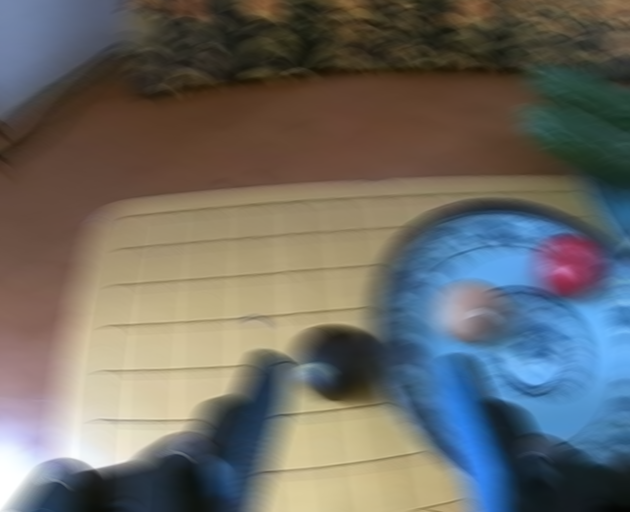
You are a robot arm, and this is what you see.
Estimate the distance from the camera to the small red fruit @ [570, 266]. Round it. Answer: approx. 16 cm
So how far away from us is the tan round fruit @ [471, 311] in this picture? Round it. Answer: approx. 15 cm
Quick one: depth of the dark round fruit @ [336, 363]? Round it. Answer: approx. 15 cm
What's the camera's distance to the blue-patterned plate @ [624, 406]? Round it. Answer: approx. 15 cm
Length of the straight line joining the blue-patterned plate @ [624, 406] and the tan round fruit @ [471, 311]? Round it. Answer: approx. 9 cm
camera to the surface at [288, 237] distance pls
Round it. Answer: approx. 21 cm
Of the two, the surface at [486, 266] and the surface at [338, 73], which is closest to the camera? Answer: the surface at [486, 266]
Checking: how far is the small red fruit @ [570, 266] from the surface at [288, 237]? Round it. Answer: approx. 13 cm
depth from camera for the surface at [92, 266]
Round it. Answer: approx. 20 cm
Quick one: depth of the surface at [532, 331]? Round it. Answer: approx. 17 cm
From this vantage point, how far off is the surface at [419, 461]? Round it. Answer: approx. 15 cm
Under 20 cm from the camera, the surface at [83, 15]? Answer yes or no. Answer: no
